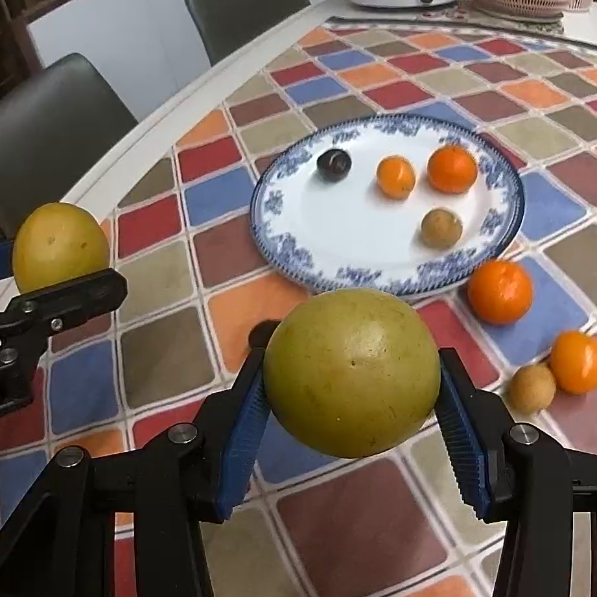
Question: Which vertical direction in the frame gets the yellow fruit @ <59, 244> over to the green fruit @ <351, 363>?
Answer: down

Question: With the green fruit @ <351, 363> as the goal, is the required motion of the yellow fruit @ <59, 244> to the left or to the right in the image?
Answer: right

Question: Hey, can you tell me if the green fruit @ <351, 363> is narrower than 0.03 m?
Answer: no

